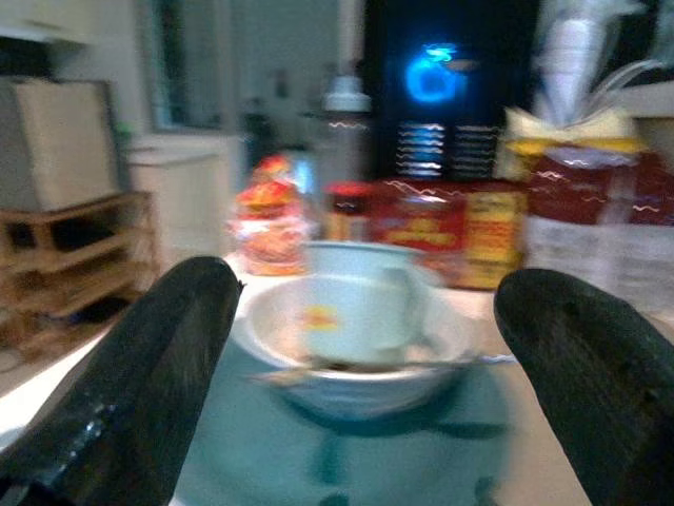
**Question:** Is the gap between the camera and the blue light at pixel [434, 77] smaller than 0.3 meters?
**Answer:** No

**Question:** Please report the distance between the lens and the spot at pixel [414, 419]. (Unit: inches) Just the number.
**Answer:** 11.0

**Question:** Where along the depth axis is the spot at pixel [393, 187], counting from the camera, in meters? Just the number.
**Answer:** 0.515

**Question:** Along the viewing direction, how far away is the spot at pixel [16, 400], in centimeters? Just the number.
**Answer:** 31.4

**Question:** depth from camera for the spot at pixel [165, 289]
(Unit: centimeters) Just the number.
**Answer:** 7.7

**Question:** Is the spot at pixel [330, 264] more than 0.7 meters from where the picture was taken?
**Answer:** No

